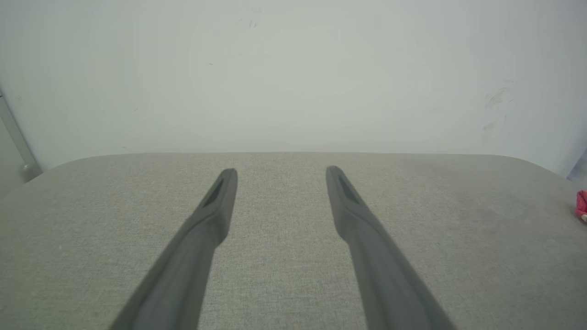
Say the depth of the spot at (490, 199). about 35.2cm
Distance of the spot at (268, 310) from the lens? about 19.3cm
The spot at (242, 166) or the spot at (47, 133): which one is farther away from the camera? the spot at (47, 133)
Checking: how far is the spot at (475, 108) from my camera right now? about 69.0cm
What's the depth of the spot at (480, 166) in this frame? about 47.0cm
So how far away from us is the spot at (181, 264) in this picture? about 6.2cm
